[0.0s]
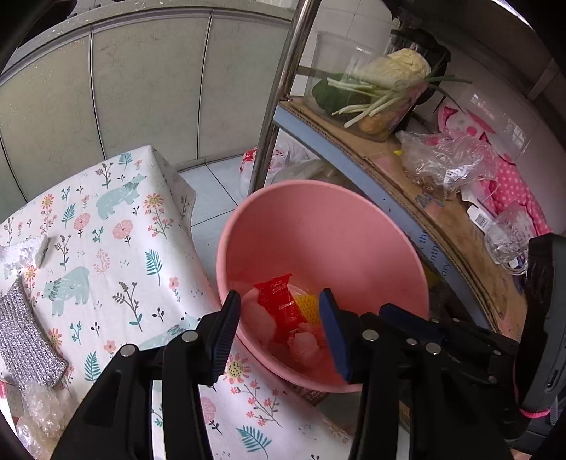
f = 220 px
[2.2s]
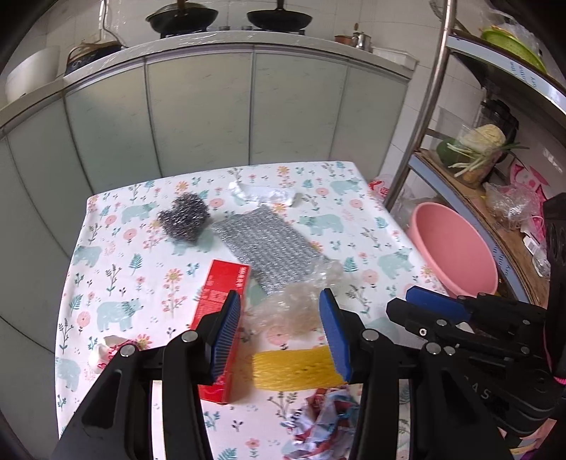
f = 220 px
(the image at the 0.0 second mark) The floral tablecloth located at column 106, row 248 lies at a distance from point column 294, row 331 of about 28.7 centimetres.
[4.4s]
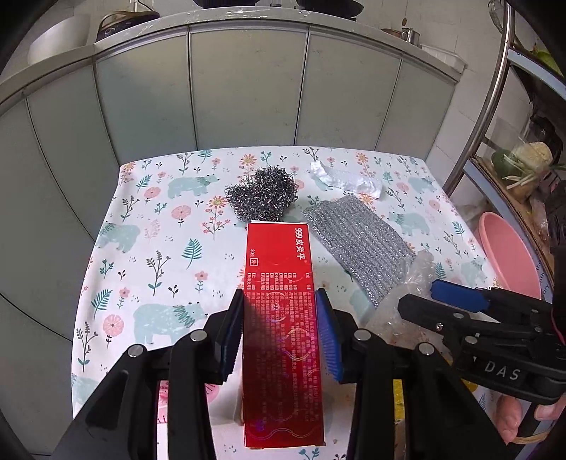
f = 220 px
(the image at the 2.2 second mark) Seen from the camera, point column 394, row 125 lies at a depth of 94.9 centimetres.
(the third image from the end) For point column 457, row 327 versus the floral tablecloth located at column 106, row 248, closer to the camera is point column 457, row 327.
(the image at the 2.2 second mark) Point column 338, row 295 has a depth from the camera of 23.3 centimetres.
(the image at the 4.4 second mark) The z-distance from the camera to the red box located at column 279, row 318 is 11.1 centimetres.
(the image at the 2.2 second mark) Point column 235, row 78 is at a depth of 62.5 centimetres.
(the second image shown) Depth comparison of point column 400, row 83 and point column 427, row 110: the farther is point column 400, row 83.
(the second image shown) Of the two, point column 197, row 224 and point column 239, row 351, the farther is point column 197, row 224.
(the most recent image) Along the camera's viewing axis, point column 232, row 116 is 70.7 centimetres out.
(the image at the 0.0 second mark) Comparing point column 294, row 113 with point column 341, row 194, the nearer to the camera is point column 341, row 194.
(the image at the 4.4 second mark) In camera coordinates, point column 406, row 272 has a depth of 19.2 centimetres.
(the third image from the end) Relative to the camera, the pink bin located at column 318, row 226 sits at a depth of 30.3 centimetres.
